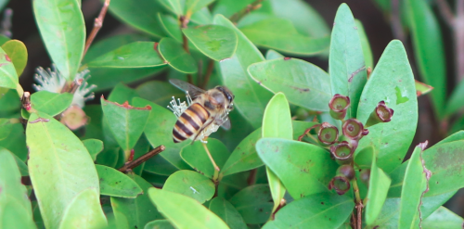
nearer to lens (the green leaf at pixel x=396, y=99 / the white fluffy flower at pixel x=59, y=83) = green leaf
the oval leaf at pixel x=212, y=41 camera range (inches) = 4
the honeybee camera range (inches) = 4
